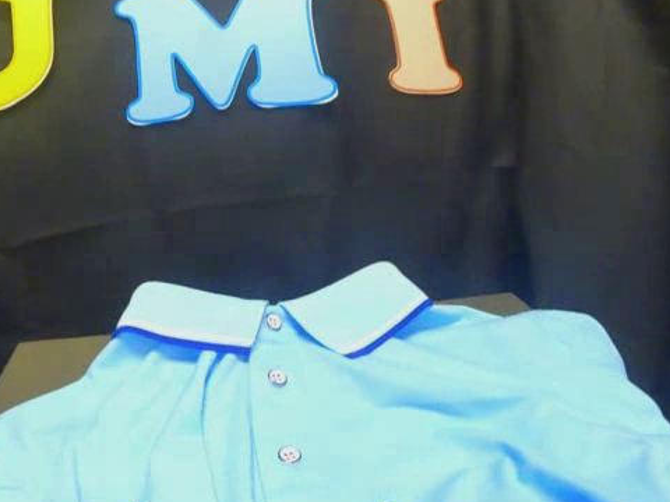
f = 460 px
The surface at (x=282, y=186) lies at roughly 0.790 metres from the camera.
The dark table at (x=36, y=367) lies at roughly 0.244 metres from the camera.
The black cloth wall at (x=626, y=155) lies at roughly 0.737 metres from the camera.
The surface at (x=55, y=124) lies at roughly 0.635 metres from the camera.
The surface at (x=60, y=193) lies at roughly 0.664 metres from the camera.
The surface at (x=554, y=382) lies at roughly 0.218 metres from the camera.
